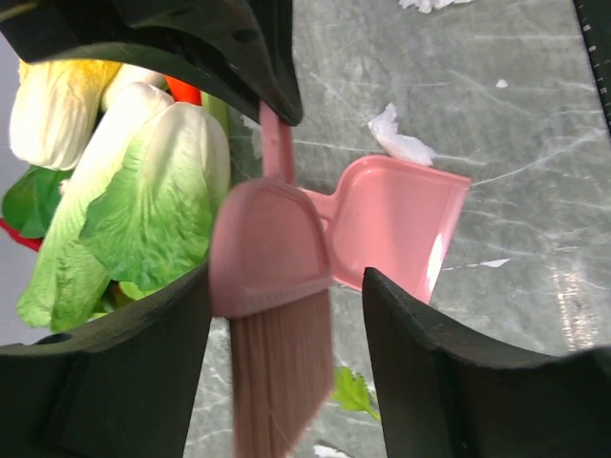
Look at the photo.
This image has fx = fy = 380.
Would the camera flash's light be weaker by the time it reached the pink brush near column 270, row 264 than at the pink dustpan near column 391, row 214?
no
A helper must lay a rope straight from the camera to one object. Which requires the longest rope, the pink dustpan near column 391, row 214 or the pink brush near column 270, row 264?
the pink dustpan
